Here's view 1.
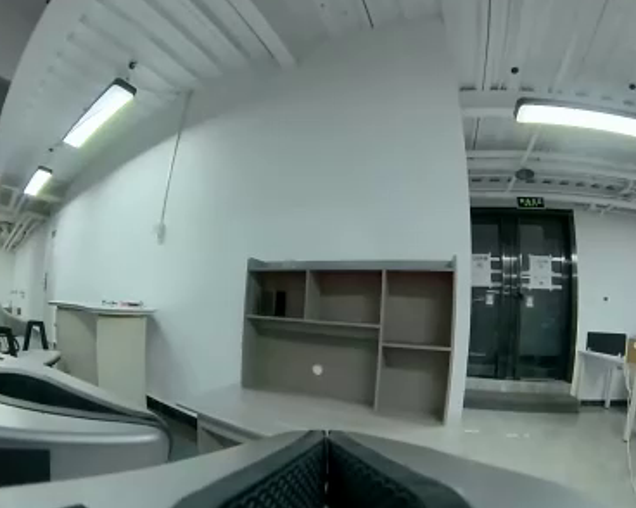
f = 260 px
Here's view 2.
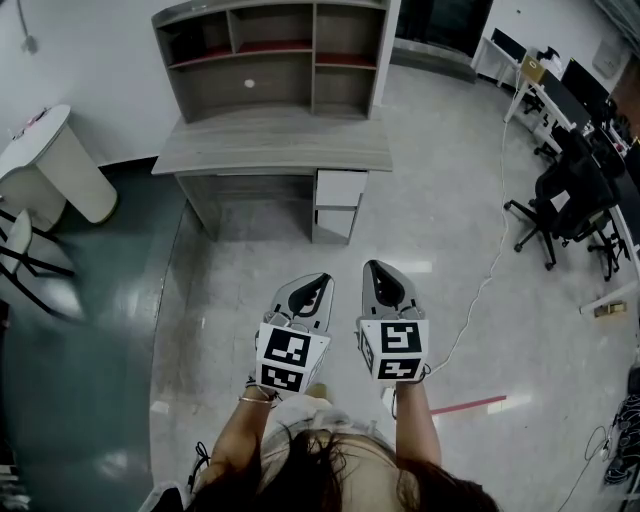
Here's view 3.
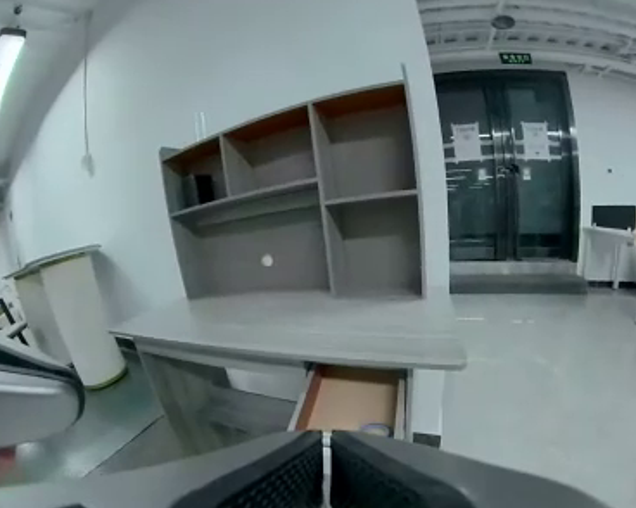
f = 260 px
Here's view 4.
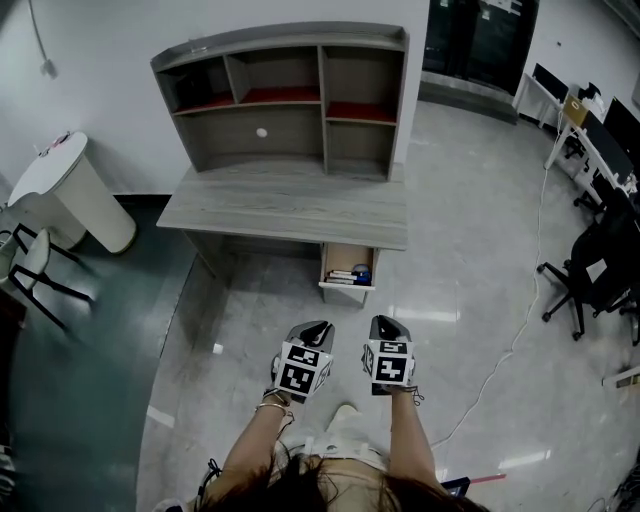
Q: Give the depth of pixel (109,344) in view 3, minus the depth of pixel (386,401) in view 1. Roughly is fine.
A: 0.3 m
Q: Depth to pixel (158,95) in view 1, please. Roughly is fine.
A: 2.1 m
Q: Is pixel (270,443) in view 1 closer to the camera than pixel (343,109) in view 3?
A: yep
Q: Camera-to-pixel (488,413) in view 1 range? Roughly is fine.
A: 2.2 m
